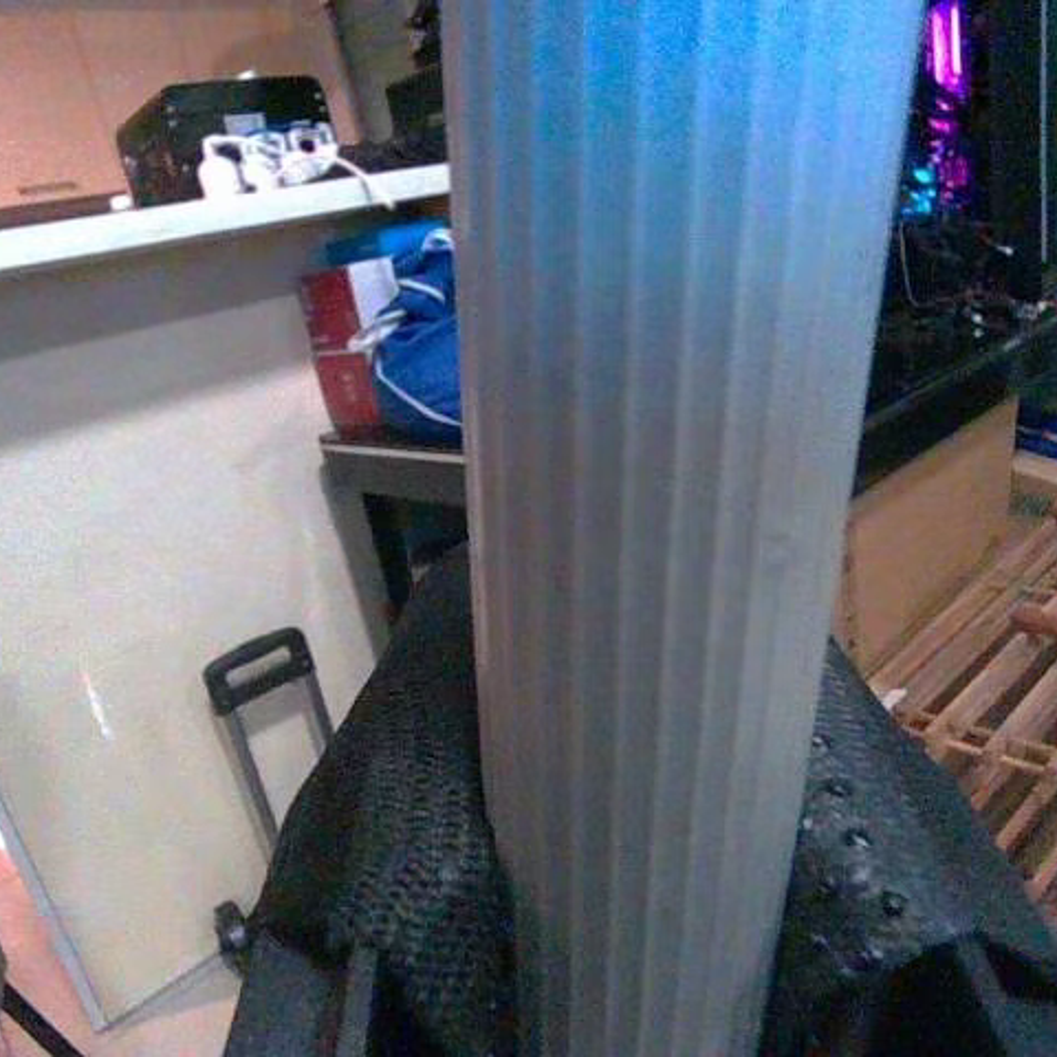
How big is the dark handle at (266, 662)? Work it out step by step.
Real size ~ 14.1 cm
Edges: (209, 692), (305, 643)
Size in the image = sqrt((305 - 209)**2 + (692 - 643)**2) = 108 px
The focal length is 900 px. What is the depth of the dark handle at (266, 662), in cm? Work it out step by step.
Distance = focal length * real size / size in the image = 900 * 14.1 / 108 = 117.5 cm
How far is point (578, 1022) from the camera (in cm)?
6.4
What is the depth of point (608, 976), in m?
0.061
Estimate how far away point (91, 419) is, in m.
1.086
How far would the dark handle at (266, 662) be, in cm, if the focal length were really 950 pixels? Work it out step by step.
Distance = focal length * real size / size in the image = 950 * 14.1 / 108 = 124.0 cm
